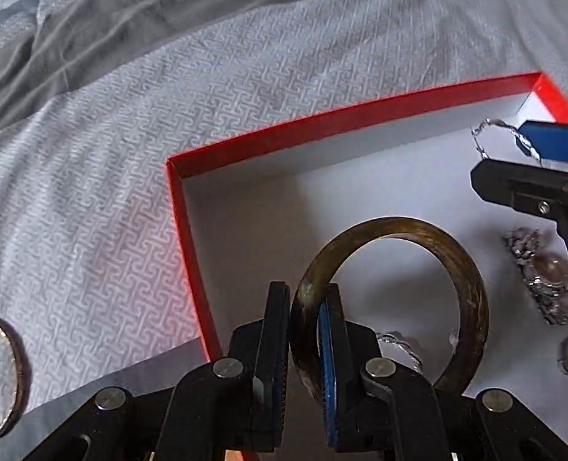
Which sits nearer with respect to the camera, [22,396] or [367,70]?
[22,396]

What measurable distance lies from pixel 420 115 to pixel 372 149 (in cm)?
2.9

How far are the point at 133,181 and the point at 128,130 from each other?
37mm

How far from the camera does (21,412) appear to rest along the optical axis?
0.432 feet

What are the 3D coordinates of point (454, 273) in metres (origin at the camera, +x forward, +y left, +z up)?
(0.115, -0.055, -0.015)

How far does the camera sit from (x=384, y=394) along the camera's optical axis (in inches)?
2.91

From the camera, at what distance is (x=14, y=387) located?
0.449 ft

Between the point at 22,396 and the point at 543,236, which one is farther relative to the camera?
the point at 543,236

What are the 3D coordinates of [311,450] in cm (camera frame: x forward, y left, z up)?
(13.0, -0.9, -8.6)

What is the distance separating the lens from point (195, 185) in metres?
0.157

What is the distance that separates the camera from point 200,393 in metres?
0.074

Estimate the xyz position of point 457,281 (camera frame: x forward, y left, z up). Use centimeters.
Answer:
(11.4, -5.6, -1.7)

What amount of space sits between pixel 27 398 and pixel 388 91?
0.823 feet

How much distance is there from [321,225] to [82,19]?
0.277 m

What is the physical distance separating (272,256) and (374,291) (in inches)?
1.83

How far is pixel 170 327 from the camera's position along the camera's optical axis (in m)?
0.152

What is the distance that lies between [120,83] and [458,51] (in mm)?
227

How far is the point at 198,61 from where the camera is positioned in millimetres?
219

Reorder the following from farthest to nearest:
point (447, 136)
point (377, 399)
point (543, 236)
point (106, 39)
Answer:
point (106, 39) > point (447, 136) > point (543, 236) > point (377, 399)

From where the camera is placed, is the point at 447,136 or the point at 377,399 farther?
the point at 447,136

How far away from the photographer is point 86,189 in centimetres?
18.3

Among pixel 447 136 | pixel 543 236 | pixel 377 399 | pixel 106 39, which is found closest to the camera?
pixel 377 399

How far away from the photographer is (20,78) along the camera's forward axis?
228 mm
